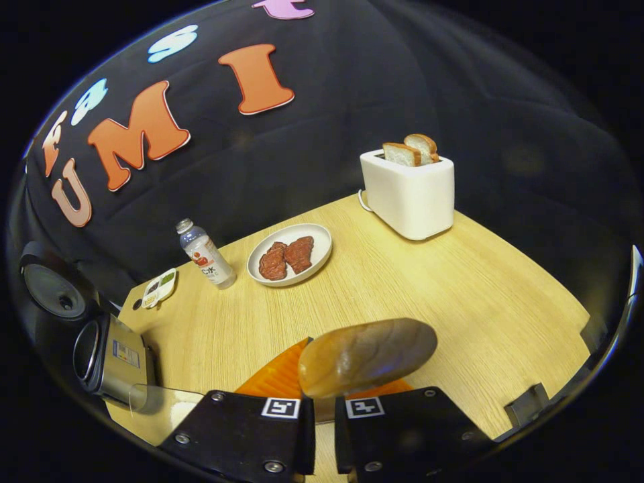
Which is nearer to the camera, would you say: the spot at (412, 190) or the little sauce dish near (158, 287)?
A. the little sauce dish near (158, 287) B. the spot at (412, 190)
B.

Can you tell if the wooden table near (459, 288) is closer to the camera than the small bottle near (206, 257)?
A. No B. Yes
B.

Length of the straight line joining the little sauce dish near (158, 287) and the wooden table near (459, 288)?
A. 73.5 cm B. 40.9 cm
A.

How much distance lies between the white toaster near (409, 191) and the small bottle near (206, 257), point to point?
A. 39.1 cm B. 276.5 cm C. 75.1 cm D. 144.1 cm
A.

